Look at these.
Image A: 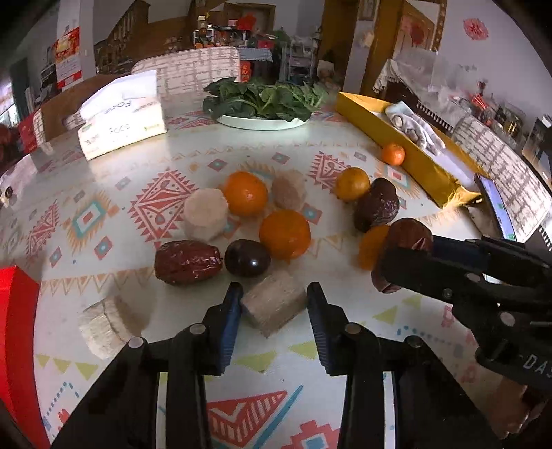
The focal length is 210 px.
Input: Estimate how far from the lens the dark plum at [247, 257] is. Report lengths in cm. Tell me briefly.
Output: The camera is 11.9 centimeters from the dark plum at [247, 257].
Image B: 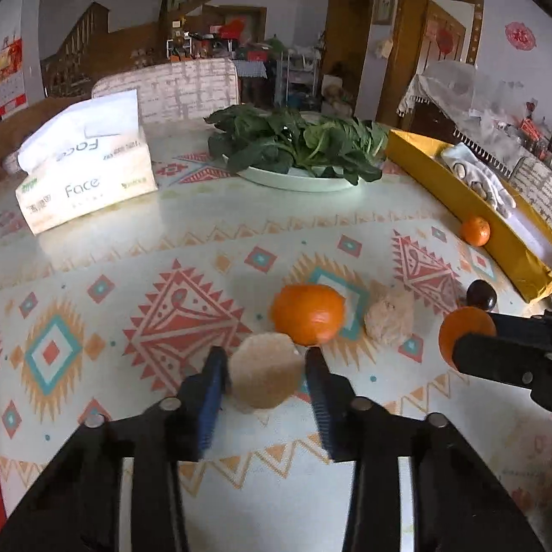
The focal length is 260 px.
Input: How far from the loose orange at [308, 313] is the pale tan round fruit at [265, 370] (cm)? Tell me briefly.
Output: That's roughly 3.1 centimeters.
